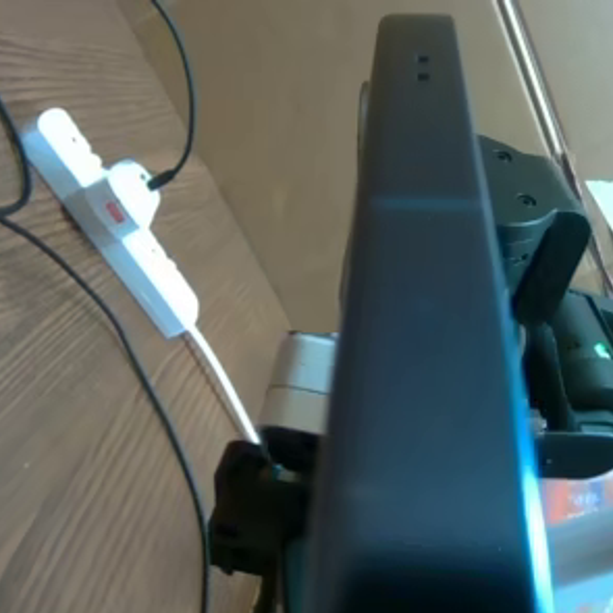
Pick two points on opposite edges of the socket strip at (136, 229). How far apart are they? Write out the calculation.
Physical size ≈ 19.7 cm
Edges: (48, 112), (197, 310)
Apparent size = √((197 − 48)² + (310 − 112)²) = 248 px
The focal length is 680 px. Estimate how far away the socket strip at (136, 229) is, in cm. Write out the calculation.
Depth = focal length × physical size / apparent size = 680 × 19.7 / 248 = 54.0 cm
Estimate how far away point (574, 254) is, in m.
0.239
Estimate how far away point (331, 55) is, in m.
0.843
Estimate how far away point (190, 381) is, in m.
0.617
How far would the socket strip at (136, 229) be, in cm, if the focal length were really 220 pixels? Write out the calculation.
Depth = focal length × physical size / apparent size = 220 × 19.7 / 248 = 17.5 cm
